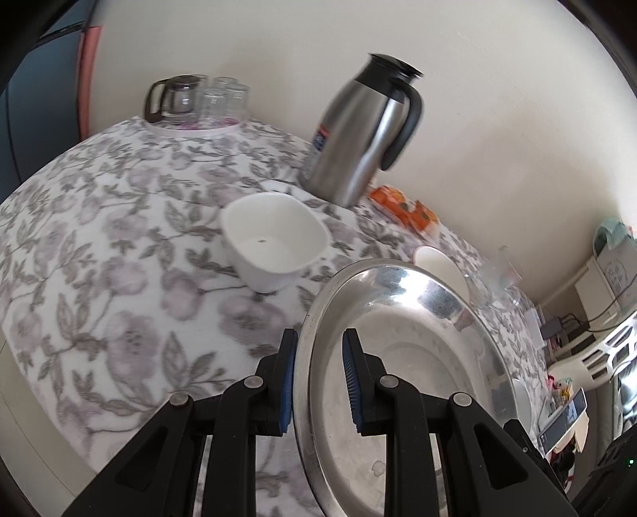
Estimate the real-world distance between pixel (x=157, y=129) and pixel (x=191, y=294). No need to be exact. Use a full sentence. As the crow flies, pixel (x=157, y=129) to pixel (x=191, y=294) is 41 centimeters.
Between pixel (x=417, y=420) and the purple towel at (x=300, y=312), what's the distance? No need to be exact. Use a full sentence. This photo doesn't show any purple towel.
What depth does the camera see pixel (x=483, y=203) at? No need to be exact. Use a full sentence. The range from the camera to pixel (x=483, y=203) is 50 centimeters.
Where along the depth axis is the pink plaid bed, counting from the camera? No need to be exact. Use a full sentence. I don't see a pink plaid bed.
Locate a white squarish bowl and estimate the distance from the camera (cm). (x=275, y=243), 32 centimeters
